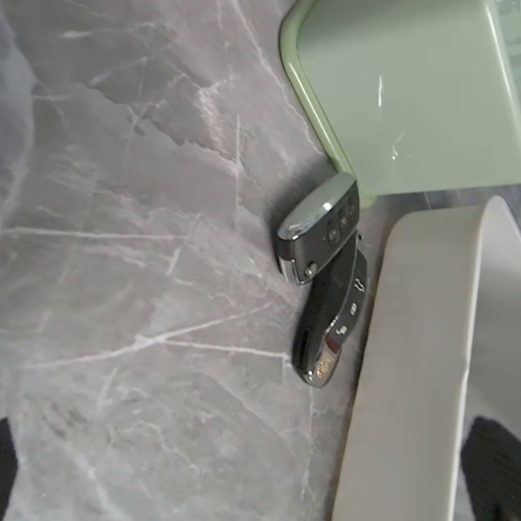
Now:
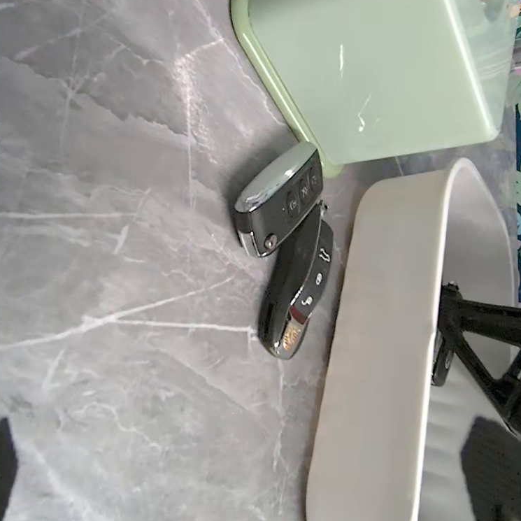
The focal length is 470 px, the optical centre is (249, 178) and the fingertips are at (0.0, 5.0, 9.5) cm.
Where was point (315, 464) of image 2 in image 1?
[340, 494]
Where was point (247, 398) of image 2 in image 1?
[280, 425]
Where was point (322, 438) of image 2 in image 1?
[348, 469]
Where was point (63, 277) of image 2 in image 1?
[121, 296]
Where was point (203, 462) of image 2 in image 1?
[237, 487]
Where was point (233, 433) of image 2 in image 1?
[266, 459]
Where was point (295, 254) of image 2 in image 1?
[331, 283]
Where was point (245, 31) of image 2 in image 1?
[292, 62]
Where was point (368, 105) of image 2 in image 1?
[403, 139]
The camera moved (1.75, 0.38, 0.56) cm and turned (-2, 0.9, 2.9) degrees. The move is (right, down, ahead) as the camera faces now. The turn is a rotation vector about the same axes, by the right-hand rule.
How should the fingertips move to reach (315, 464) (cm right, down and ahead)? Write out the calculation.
Same point in image 1: (340, 494)
Lens distortion: small
With the camera's turn undone = (340, 494) rotated by (2, -0.9, -2.9) degrees = (345, 465)
Shift in x = 345 - 315 = 30 px
Pixels from centre = 345 - 249 = 96 px
Depth = (focal length * move right - pixels from centre * move ahead) / shift = (470 * 1.75 - 96 * 0.56) / 30 = (822.5 - 53.76) / 30 = 768.74 / 30 = 25.6 cm
Right of the camera ≈ 3.7 cm
Down from the camera ≈ 14.6 cm
Offset = (right, down, depth) - fingertips = (3.7, 14.6, 25.6) - (0.0, 5.0, 9.5) = (3.7, 9.6, 16.1) cm
Between the fingers? no
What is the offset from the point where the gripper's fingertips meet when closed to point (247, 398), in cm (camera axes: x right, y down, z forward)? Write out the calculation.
Same point in image 1: (280, 425)
Lens distortion: small
With the camera's turn undone = (280, 425) rotated by (2, -0.9, -2.9) degrees = (284, 403)
Shift in x = 284 - 247 = 37 px
Pixels from centre = 284 - 249 = 35 px
Depth = (focal length * move right - pixels from centre * move ahead) / shift = (470 * 1.75 - 35 * 0.56) / 37 = (822.5 - 19.6) / 37 = 802.9 / 37 = 21.7 cm
Right of the camera ≈ 0.0 cm
Down from the camera ≈ 9.5 cm
Offset = (right, down, depth) - fingertips = (0.0, 9.5, 21.7) - (0.0, 5.0, 9.5) = (0.0, 4.5, 12.2) cm
Between the fingers? no
